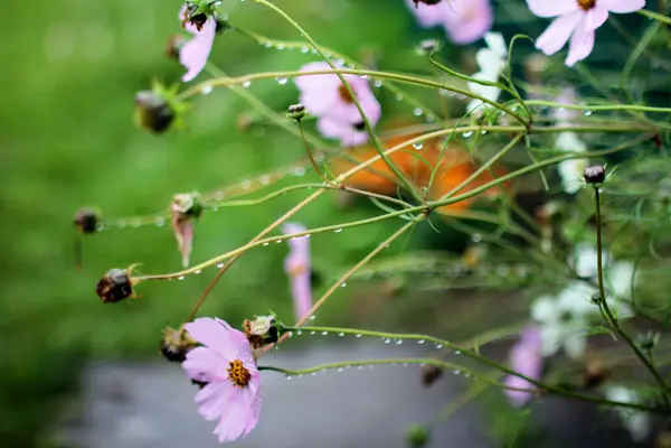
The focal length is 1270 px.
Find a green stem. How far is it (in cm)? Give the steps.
Position in the image: (441, 363)
Opposite edges: (286, 329), (652, 410)
Span in pixels = √((652 - 286)² + (410 - 329)²) = 375 px
True span ≈ 20.5 cm
Distance from the camera = focal length · true span / span in pixels = 1270 · 20.5 / 375 = 69.4 cm
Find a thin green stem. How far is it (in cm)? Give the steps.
Position in the image: (607, 307)
Opposite edges: (594, 188), (668, 406)
Span in pixels = √((668 - 594)² + (406 - 188)²) = 230 px
True span ≈ 12.2 cm
Distance from the camera = focal length · true span / span in pixels = 1270 · 12.2 / 230 = 67.4 cm
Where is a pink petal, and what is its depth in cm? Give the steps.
Position in the image: (198, 50)
Opposite edges: (183, 81), (213, 19)
Span in pixels = √((213 - 183)² + (81 - 19)²) = 69 px
True span ≈ 3.8 cm
Distance from the camera = focal length · true span / span in pixels = 1270 · 3.8 / 69 = 69.9 cm
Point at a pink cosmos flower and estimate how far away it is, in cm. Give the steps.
Position in the image: (224, 378)
Opposite edges: (207, 317), (241, 436)
Span in pixels = √((241 - 207)² + (436 - 317)²) = 124 px
True span ≈ 6.6 cm
Distance from the camera = focal length · true span / span in pixels = 1270 · 6.6 / 124 = 67.6 cm
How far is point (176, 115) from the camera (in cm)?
82.1
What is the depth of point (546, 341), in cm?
97.9
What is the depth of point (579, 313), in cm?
101.8
